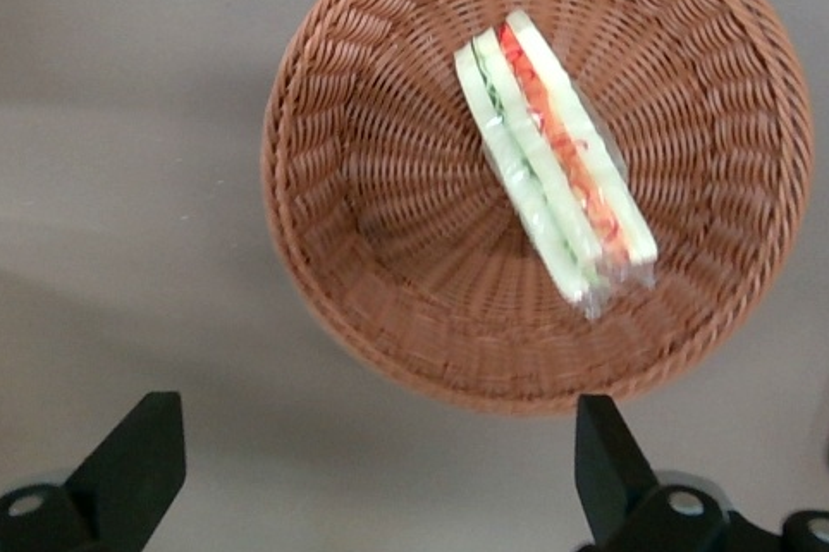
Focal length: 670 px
Does the hand have to go higher or lower in its camera image to point at the round reddish-brown wicker basket at [413, 181]? -> Up
How far forward until the jaws are level with the round reddish-brown wicker basket at [413, 181]? -> 25 cm
